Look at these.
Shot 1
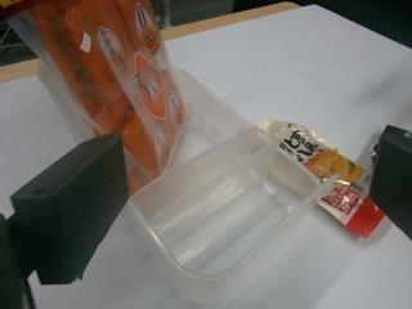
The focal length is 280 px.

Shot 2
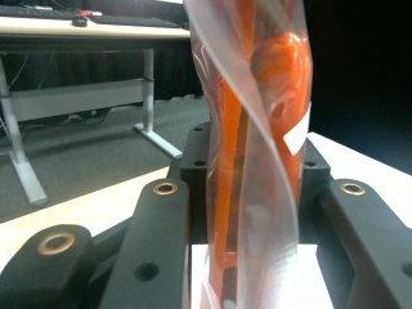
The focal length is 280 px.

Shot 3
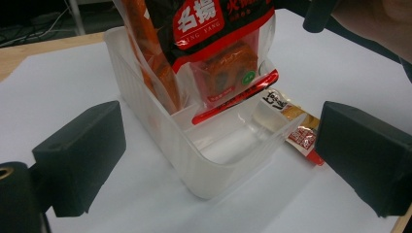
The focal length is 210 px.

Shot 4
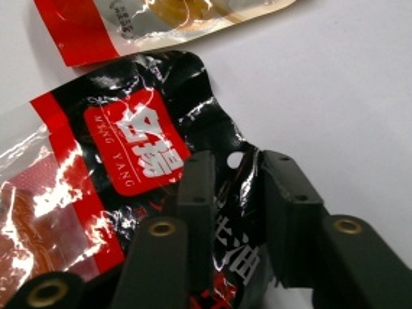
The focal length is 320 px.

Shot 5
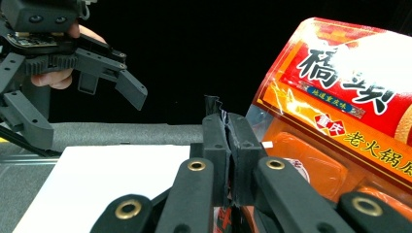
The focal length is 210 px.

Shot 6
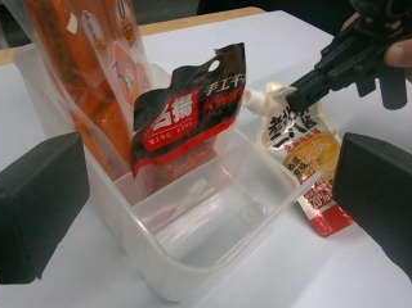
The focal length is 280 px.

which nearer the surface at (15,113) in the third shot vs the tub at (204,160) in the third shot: the tub at (204,160) in the third shot
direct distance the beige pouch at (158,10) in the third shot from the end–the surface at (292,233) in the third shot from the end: 11.3 centimeters
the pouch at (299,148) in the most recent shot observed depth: 28.3 centimeters
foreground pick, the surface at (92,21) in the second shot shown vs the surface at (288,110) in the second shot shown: the surface at (288,110) in the second shot shown
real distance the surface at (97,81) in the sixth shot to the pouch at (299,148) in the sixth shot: 20.0 centimeters
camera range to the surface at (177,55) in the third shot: 15.9 centimeters
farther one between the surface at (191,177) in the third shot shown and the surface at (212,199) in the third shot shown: the surface at (212,199) in the third shot shown
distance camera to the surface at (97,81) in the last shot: 16.9 centimeters
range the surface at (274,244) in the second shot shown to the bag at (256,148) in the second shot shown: 2.7 centimeters
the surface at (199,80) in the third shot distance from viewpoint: 18.4 centimeters
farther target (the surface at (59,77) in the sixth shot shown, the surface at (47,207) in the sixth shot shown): the surface at (59,77) in the sixth shot shown
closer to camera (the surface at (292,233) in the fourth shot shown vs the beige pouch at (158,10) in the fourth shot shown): the surface at (292,233) in the fourth shot shown
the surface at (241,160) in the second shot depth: 7.4 centimeters
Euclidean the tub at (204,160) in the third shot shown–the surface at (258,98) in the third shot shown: 14.9 centimeters
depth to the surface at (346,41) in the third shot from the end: 14.7 centimeters
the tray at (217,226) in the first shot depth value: 25.4 centimeters
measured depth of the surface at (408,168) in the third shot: 5.2 centimeters
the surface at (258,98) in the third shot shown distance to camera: 27.5 centimeters
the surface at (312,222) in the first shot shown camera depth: 26.1 centimeters
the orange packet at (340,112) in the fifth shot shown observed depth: 15.4 centimeters
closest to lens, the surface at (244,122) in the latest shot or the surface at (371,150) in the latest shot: the surface at (371,150) in the latest shot
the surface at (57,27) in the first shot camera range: 15.6 centimeters
